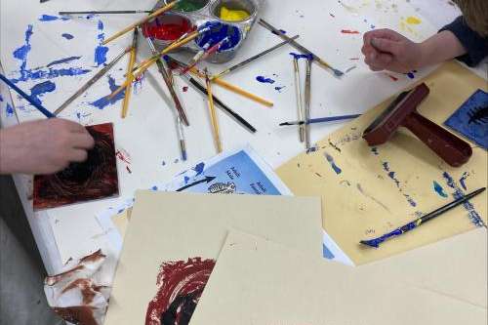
- Need depth of the brush with red paint seen at (205, 54) from the camera.
A) 251.5 cm B) 154.3 cm C) 94.6 cm
- C
- depth check: the paintbrush seen at (169, 84) vs the paper with red paint seen at (195, 248), which is farther
A) the paper with red paint B) the paintbrush
- B
- What distance separates the crumpled paper seen at (79, 292) from the camera?
A) 76.3 cm B) 25.9 cm C) 44.4 cm D) 15.1 cm
- A
